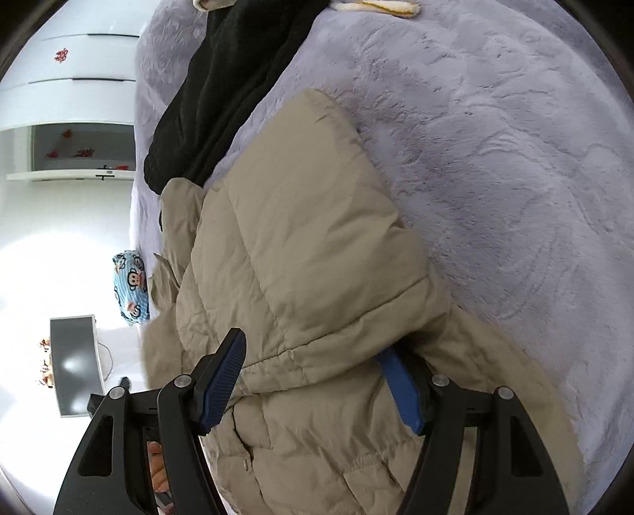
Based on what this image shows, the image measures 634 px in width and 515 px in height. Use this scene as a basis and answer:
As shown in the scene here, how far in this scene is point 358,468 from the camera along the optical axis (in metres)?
0.104

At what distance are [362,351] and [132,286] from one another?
79.8cm

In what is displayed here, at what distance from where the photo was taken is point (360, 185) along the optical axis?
9.2 centimetres

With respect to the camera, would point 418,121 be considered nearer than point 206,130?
Yes

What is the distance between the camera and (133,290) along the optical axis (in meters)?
0.629

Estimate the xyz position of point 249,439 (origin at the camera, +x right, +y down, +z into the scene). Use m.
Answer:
(-0.057, 0.158, 0.183)

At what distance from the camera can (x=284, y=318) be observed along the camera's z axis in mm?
114

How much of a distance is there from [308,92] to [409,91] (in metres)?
0.061

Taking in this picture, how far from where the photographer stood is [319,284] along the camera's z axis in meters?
0.099

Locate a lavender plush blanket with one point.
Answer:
(515, 166)

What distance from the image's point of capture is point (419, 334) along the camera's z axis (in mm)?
90

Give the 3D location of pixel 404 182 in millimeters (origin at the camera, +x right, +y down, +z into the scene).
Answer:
(47, -45, 111)

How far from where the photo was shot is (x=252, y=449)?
0.181 meters

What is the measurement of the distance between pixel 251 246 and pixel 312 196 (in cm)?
5.0

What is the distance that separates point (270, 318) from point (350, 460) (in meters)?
0.098

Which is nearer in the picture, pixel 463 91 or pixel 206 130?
pixel 463 91

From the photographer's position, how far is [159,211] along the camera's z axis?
47.2 cm

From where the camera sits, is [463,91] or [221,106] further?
[221,106]
